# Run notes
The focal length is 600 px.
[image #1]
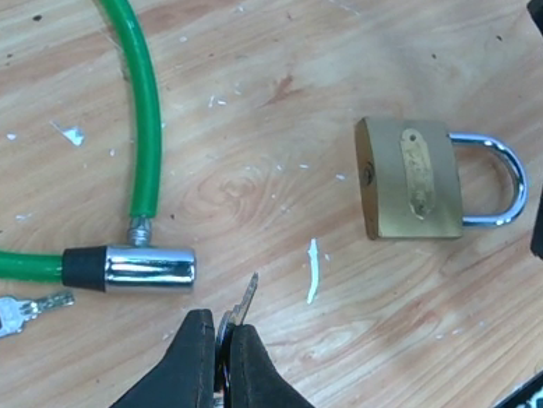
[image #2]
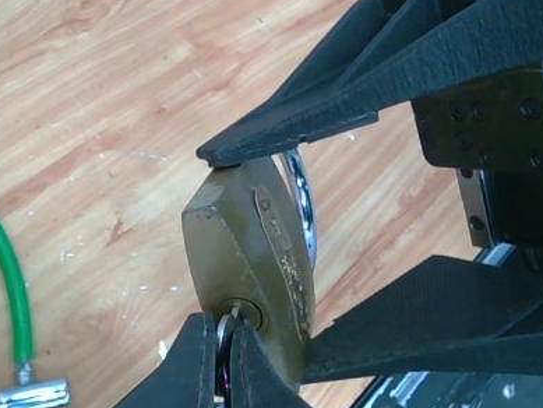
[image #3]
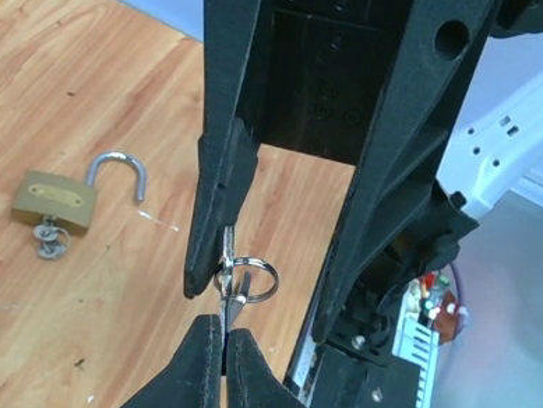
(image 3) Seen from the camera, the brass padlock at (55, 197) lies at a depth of 526 mm.
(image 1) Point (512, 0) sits 410 mm from the camera.
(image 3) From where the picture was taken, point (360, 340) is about 559 mm away.
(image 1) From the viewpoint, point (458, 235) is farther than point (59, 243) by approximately 57 mm.
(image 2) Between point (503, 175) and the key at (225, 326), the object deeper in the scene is point (503, 175).
